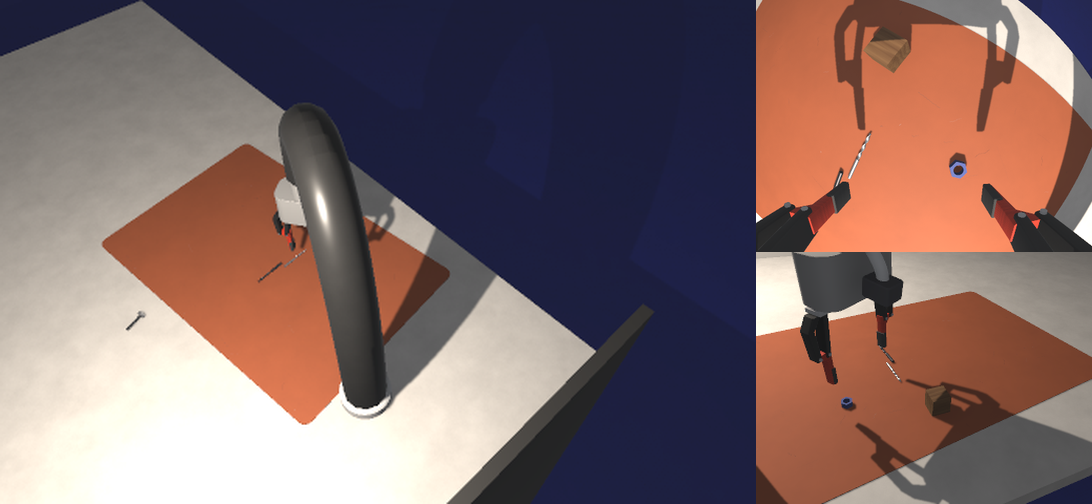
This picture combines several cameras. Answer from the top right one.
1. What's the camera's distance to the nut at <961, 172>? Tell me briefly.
Looks like 16.8 centimeters.
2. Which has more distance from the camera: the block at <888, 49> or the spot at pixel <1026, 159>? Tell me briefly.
It would be the spot at pixel <1026, 159>.
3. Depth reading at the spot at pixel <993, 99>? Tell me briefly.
It's roughly 16.6 centimeters from the lens.
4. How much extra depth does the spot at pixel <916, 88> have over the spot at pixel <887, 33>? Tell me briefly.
By about 3.1 centimeters.
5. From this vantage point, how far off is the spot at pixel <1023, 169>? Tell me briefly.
Close to 16.9 centimeters.
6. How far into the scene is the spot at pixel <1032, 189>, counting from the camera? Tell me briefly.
It's roughly 17.1 centimeters from the lens.
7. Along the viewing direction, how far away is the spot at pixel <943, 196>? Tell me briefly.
I'd say 17.5 centimeters.
